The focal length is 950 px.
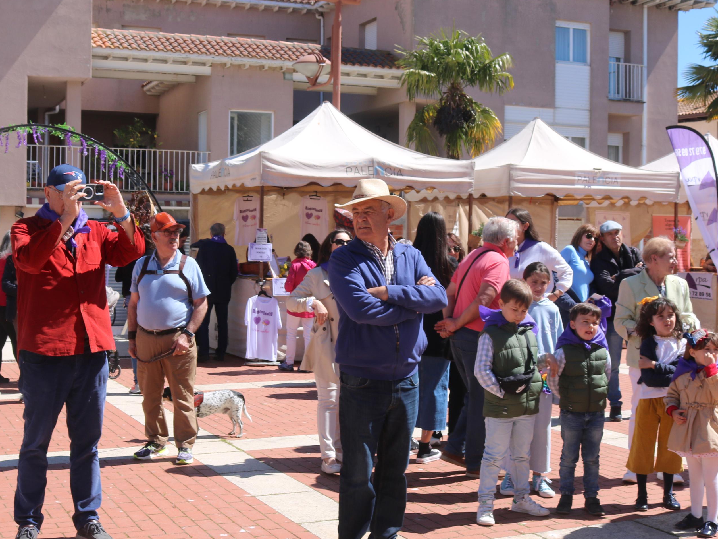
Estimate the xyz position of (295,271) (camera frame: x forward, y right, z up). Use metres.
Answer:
(11.68, -0.78, -0.02)

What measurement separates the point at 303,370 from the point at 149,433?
1.29 m

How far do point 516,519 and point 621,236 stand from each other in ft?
40.1

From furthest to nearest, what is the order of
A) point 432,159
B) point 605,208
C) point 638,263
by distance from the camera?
point 605,208 → point 432,159 → point 638,263

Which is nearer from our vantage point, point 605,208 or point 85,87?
point 605,208

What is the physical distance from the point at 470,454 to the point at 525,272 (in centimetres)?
154

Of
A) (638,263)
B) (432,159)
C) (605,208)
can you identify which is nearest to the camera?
(638,263)

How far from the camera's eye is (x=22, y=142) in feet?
71.5

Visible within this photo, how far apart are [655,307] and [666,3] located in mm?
25762

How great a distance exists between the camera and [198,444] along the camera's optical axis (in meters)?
7.80

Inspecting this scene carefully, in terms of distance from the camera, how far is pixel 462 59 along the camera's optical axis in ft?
75.4

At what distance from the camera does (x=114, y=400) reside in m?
9.91

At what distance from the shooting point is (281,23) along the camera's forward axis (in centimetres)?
2839

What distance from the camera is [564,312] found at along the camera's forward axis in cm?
911

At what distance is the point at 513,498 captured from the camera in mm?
6193

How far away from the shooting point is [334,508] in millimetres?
6022

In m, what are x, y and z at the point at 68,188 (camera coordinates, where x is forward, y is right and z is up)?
(4.78, -1.48, 0.41)

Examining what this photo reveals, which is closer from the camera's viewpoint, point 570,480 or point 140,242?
point 140,242

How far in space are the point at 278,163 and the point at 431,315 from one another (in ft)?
18.6

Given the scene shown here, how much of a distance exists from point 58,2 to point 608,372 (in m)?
18.4

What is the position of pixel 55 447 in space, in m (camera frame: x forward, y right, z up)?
(7.50, -2.42, -1.42)

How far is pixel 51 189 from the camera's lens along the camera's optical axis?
484 centimetres

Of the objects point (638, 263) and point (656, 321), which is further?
point (638, 263)
